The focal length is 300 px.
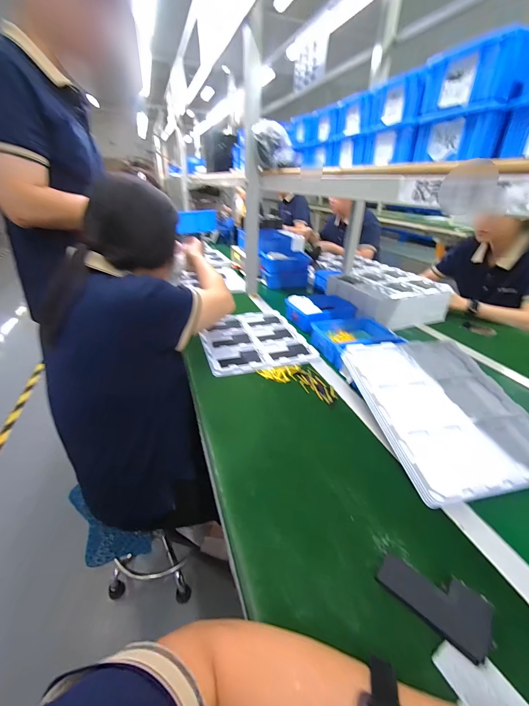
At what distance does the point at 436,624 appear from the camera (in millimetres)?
314

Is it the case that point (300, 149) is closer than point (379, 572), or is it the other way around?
point (379, 572)

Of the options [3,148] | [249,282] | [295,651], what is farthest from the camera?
[249,282]

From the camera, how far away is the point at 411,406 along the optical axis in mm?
533

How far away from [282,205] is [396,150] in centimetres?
234.9

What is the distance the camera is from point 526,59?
0.34 meters

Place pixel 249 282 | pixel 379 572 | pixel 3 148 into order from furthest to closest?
pixel 249 282 → pixel 3 148 → pixel 379 572

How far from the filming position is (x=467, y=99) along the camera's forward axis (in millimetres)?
392

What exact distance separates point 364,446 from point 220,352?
42.1cm

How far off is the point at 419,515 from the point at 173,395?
0.49 meters

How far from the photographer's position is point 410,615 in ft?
1.05

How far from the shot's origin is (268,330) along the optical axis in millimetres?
902

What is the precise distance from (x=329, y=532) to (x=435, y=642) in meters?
0.14

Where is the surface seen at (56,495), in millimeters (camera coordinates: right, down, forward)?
(-908, 620, 1285)

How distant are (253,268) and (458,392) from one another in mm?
804

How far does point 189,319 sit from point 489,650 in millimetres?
623

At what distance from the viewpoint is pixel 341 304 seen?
103.9cm

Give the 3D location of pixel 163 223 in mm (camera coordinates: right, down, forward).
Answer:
(-206, -263, 601)

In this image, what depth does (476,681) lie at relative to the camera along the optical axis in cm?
28.2

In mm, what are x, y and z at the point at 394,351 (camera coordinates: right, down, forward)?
(288, -4, 655)

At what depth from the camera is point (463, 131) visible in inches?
15.94

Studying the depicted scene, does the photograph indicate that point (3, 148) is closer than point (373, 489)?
No

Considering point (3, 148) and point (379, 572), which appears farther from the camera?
point (3, 148)
